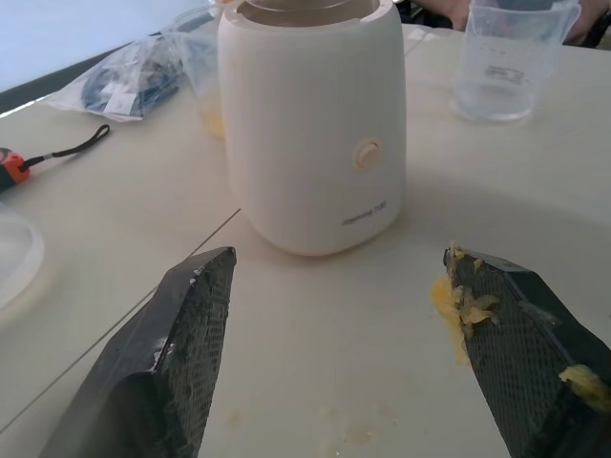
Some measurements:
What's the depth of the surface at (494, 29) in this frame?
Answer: around 345 millimeters
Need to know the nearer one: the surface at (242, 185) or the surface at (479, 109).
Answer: the surface at (242, 185)
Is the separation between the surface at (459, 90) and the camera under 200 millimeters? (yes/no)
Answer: no
